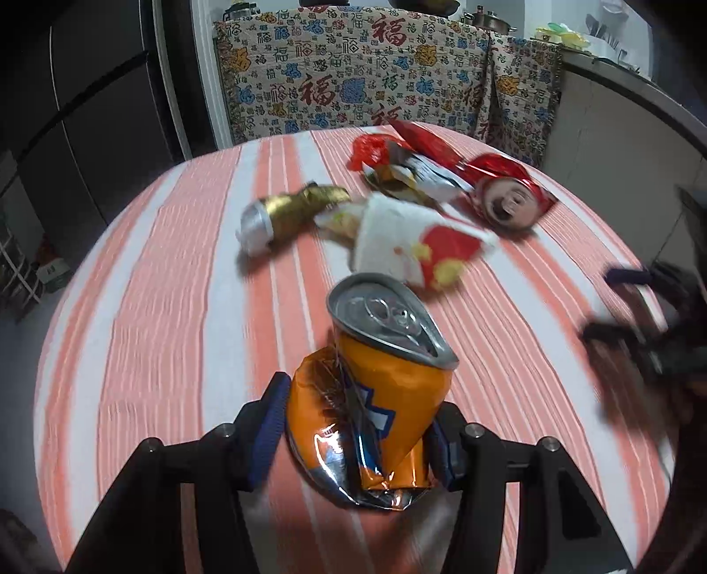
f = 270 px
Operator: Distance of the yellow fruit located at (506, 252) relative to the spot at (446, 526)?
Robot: yellow fruit not visible
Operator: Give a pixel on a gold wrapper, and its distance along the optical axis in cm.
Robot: (287, 211), 16 cm
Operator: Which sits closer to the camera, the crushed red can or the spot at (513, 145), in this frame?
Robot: the crushed red can
